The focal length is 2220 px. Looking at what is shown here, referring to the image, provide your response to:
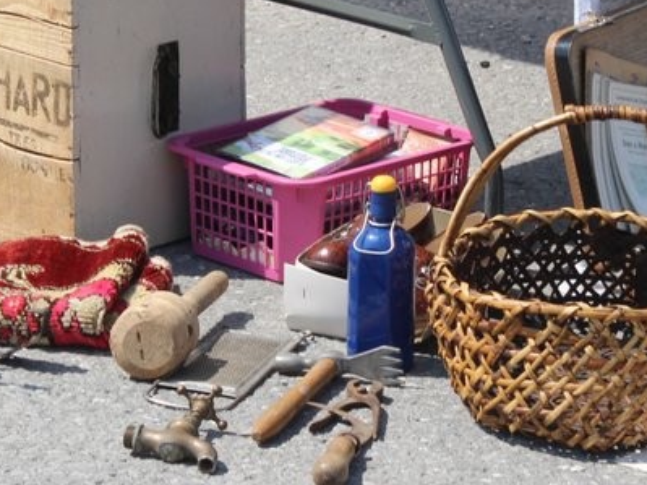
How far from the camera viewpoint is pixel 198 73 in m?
4.48

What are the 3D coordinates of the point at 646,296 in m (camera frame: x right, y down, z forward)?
(0.57, 0.09, 3.97)

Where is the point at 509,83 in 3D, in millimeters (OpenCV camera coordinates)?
(467, -400, 5610)

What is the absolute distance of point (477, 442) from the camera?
3.72 meters

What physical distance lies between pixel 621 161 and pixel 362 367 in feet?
2.44

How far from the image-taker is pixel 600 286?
13.1 ft

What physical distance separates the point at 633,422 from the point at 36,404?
1.01 meters

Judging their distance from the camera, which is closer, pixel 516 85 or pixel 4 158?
pixel 4 158

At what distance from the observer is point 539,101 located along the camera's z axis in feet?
18.0

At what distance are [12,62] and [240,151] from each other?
1.59ft

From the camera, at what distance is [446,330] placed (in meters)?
3.68

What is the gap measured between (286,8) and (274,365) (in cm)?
243

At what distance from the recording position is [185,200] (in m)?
4.54

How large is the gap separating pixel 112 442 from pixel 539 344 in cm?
72

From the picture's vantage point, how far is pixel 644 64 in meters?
4.47

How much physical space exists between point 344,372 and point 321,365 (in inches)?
3.7

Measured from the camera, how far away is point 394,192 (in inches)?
154

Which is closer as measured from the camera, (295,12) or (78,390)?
(78,390)

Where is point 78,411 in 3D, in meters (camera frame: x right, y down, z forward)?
(-0.42, 0.29, 3.78)

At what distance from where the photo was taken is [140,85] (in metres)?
4.36

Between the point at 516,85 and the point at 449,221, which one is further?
the point at 516,85
